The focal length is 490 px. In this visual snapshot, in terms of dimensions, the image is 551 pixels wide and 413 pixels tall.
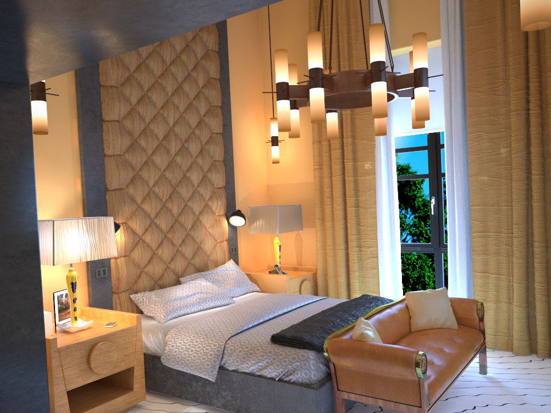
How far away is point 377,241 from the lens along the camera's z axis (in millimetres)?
5148

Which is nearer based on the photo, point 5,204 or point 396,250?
point 5,204

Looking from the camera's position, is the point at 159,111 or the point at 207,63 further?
the point at 207,63

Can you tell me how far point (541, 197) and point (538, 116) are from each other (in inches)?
27.4

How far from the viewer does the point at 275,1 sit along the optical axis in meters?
1.53

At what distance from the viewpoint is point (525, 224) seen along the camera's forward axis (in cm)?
428

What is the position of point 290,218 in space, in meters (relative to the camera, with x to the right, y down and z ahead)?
(0.17, 0.13, 5.38)

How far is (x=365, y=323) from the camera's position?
318 cm

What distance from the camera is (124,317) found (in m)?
3.62

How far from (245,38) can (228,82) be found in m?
0.74

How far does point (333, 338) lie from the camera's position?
3090 millimetres

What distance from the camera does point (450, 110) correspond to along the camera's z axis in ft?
15.5

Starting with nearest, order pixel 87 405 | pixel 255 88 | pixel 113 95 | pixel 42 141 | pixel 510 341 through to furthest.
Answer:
pixel 87 405, pixel 42 141, pixel 113 95, pixel 510 341, pixel 255 88

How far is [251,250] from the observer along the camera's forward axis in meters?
5.79

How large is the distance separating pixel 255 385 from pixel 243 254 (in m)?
2.58

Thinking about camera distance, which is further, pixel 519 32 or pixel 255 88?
pixel 255 88

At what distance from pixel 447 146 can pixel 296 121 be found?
191 centimetres

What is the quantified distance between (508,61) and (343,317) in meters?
2.75

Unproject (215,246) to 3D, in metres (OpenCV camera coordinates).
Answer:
(-0.64, 0.43, 5.20)

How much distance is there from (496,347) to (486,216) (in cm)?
122

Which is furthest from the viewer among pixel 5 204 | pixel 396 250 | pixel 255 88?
pixel 255 88

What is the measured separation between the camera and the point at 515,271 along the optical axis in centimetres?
432

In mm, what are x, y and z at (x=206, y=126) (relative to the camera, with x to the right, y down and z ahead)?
(-719, -833, 5094)
